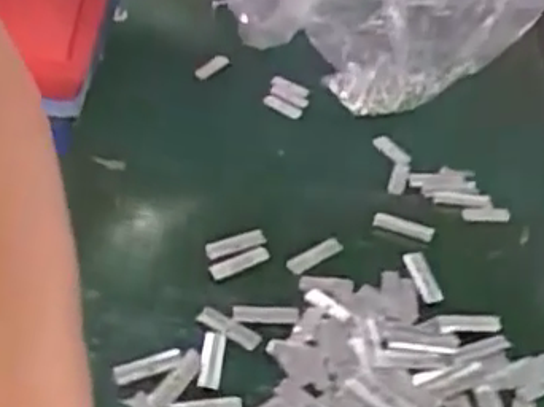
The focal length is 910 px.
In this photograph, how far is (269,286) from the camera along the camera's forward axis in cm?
44.0

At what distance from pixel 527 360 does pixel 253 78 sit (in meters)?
0.238

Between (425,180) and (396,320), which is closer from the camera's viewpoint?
(396,320)

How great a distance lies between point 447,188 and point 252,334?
15.0 cm

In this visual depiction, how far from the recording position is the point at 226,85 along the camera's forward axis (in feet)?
1.835

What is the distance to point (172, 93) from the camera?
1.841ft

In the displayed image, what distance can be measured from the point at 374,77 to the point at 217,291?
17.9cm

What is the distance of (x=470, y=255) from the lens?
1.537 ft

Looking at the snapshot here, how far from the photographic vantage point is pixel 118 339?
1.351ft

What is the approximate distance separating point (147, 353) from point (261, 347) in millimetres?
52

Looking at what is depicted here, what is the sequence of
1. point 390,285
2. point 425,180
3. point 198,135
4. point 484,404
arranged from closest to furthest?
point 484,404 < point 390,285 < point 425,180 < point 198,135

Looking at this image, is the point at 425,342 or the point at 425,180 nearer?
the point at 425,342

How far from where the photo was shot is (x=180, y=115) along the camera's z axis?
0.560 m

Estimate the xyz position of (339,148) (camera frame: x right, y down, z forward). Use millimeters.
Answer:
(39, -32, 529)

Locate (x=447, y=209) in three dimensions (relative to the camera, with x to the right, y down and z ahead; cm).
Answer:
(9.5, 0.3, 49.4)

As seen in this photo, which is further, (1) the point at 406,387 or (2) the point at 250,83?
(2) the point at 250,83

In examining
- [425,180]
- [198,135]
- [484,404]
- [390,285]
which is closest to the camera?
[484,404]

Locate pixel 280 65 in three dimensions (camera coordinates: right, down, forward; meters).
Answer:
(0.005, -0.084, 0.555)

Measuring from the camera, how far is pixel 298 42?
0.548 meters

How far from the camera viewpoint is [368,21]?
522 mm

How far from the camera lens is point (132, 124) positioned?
57.0cm

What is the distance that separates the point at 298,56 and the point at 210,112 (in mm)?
63

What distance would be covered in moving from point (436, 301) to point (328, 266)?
56mm
